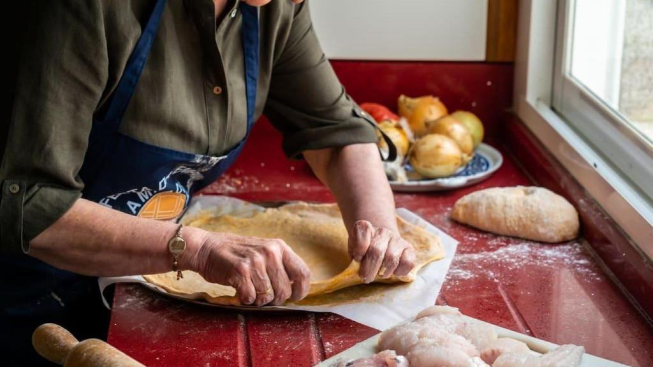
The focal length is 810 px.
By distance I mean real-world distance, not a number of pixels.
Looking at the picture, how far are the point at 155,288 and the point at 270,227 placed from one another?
0.37 meters

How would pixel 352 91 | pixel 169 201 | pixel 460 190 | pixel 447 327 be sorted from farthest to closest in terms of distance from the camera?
pixel 352 91, pixel 460 190, pixel 169 201, pixel 447 327

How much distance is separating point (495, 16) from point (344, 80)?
48 cm

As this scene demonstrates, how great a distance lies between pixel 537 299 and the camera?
148cm

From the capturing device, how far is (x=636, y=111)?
1.80m

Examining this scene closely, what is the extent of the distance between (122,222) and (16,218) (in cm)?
17

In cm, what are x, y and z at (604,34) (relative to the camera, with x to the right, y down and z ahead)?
(70, -38, 204)

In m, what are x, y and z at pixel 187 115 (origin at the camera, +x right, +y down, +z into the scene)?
(-0.26, -0.13, 1.51)

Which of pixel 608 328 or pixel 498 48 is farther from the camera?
pixel 498 48

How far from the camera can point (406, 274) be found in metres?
1.47

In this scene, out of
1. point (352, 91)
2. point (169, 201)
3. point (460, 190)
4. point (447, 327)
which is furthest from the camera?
point (352, 91)

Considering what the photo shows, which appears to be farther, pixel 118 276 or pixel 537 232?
pixel 537 232

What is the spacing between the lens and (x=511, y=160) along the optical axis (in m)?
2.27

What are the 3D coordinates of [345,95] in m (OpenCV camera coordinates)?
(0.04, -0.20, 1.87)

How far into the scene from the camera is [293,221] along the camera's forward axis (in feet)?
5.93

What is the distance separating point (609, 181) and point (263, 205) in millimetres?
775

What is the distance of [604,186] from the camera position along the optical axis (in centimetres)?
172

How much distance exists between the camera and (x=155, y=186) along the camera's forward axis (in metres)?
1.59

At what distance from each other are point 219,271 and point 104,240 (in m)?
0.20

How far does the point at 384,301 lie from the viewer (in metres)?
1.46

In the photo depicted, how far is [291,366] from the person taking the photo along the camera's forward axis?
50.0 inches

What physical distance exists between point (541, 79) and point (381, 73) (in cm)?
47

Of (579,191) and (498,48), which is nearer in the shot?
(579,191)
